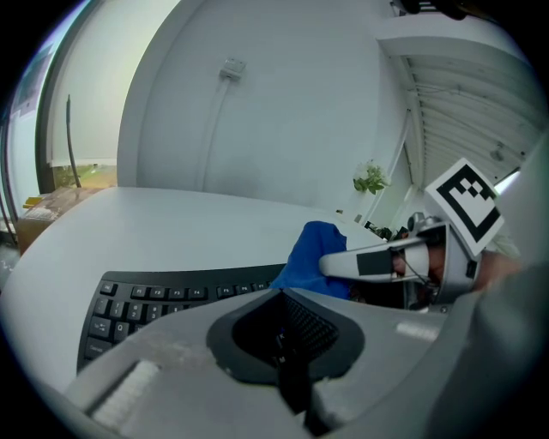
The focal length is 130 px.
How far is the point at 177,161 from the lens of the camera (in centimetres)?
40.4

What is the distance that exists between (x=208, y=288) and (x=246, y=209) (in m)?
0.291

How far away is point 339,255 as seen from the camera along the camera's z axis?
116 mm

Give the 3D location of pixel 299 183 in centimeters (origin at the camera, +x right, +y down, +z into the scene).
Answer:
(12.9, -24.0, 75.4)

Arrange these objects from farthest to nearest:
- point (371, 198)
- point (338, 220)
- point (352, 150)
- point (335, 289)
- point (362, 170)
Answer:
point (371, 198), point (352, 150), point (338, 220), point (362, 170), point (335, 289)

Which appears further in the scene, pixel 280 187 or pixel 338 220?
pixel 280 187

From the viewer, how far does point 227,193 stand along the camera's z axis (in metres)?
0.579

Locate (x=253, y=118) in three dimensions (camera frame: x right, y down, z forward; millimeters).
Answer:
(-106, -444, 458)

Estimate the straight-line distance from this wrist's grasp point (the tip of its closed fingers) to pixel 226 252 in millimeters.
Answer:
119

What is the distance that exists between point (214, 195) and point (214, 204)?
97 mm

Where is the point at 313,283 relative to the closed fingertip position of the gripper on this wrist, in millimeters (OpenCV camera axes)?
(27, 7, 9)

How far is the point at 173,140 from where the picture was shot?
35.8 cm

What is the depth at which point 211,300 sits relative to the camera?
0.102 metres

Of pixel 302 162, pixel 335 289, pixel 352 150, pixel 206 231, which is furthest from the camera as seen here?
pixel 352 150

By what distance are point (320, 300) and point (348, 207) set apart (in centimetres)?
59.8

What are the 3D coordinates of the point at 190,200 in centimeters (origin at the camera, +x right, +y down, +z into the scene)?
(-25.2, -6.5, 32.4)

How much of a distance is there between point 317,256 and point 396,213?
4506 millimetres

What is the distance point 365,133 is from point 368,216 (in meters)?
1.116

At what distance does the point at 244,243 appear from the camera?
0.227 metres

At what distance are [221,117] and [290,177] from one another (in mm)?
450

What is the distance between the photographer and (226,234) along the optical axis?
0.234m

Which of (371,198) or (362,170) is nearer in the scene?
(362,170)

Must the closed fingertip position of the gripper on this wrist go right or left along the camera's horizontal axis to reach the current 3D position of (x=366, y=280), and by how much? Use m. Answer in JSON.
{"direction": "right", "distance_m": 0.068}

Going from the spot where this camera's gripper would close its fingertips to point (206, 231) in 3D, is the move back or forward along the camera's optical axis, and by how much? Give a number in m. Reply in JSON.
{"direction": "forward", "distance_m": 0.112}

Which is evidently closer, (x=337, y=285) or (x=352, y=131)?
(x=337, y=285)

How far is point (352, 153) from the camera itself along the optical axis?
32.87 inches

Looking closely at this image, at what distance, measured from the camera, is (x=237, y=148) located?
0.499 meters
